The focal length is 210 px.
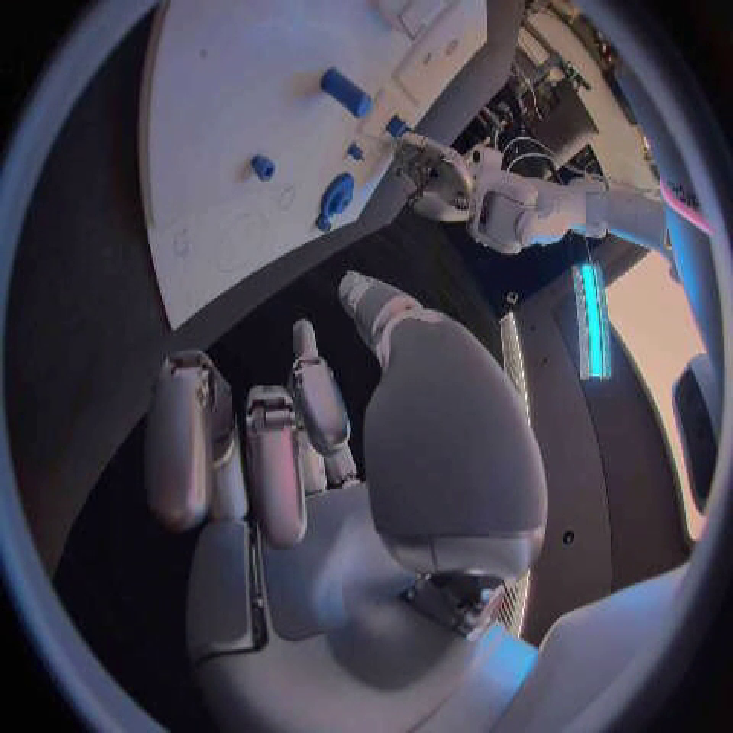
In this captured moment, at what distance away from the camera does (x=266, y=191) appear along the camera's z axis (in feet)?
0.501

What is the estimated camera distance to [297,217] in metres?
0.228

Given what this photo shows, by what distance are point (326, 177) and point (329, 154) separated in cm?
3.2

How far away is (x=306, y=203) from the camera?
0.728 ft

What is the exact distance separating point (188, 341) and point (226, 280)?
0.089 metres

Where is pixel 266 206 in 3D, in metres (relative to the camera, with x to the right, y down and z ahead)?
(-0.094, -0.125, 0.168)

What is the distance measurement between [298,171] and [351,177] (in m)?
0.110

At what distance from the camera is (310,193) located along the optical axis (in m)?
0.212

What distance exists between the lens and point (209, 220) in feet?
0.396

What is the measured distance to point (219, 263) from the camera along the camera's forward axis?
0.165m

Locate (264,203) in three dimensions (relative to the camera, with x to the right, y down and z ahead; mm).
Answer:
(-93, -125, 163)

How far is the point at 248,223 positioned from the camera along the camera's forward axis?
16.3cm

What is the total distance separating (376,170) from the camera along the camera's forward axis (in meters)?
0.304

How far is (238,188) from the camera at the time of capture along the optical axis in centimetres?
12.4

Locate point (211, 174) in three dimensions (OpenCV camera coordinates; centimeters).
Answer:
(-10.1, -10.3, 9.4)
